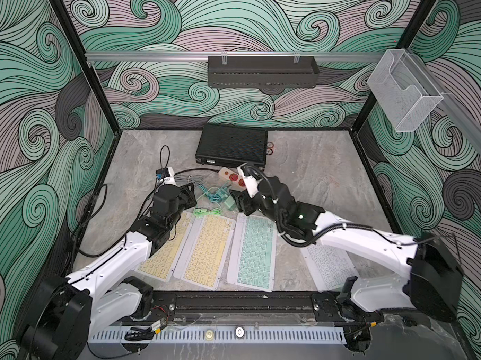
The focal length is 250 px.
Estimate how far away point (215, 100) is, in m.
1.163
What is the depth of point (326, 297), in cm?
76.4
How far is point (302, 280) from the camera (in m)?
0.803
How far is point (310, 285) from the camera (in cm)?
79.2
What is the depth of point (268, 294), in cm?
77.8
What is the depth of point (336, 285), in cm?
78.7
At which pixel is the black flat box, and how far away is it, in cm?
(247, 143), 113.2 cm
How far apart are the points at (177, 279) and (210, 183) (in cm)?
37.6
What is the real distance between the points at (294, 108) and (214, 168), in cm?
48.3
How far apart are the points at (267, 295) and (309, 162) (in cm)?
57.1
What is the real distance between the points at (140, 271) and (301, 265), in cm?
52.9
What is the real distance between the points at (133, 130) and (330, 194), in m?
0.957
